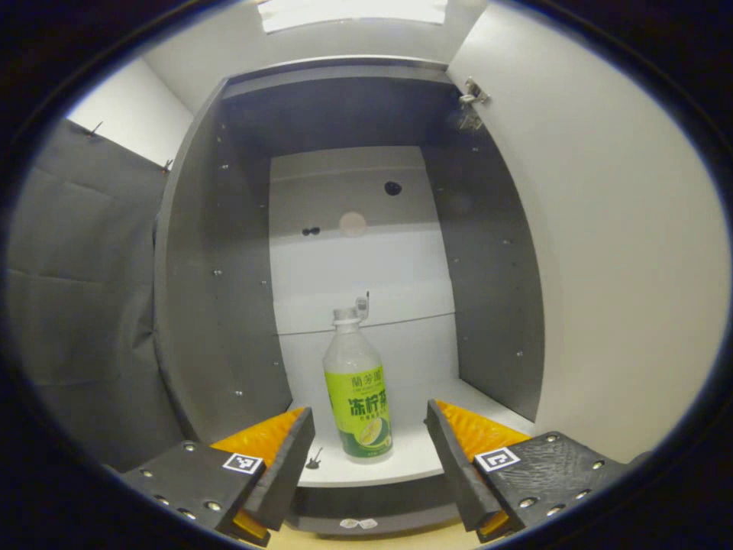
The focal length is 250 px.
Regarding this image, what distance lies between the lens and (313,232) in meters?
0.50

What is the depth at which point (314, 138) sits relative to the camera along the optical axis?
0.46 meters

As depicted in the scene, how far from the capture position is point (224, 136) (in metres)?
0.26

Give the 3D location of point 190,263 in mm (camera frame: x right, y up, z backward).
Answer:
(-179, 14, -202)

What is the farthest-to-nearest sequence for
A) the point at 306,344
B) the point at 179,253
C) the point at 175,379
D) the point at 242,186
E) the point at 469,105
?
the point at 306,344 → the point at 242,186 → the point at 469,105 → the point at 179,253 → the point at 175,379

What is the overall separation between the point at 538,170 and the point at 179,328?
15.10 inches

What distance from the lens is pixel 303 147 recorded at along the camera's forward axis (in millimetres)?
495

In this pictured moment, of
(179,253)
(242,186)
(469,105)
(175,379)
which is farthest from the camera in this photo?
(242,186)

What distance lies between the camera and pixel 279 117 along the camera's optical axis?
334mm

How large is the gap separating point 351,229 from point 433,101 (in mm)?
342

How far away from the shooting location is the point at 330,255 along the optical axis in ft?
1.62

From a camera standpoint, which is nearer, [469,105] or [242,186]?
[469,105]

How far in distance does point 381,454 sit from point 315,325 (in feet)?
1.00

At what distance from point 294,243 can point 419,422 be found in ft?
1.48

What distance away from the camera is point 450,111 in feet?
1.04

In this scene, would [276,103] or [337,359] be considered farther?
[276,103]

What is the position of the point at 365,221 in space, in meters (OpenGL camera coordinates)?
(-0.002, 0.129, -0.510)

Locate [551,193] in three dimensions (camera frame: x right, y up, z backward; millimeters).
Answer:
(178, 89, -173)

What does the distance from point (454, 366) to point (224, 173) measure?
0.58m

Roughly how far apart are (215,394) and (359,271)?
0.36 metres

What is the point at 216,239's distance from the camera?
0.856 ft

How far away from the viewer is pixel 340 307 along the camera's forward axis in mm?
476

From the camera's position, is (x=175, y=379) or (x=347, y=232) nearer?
(x=175, y=379)
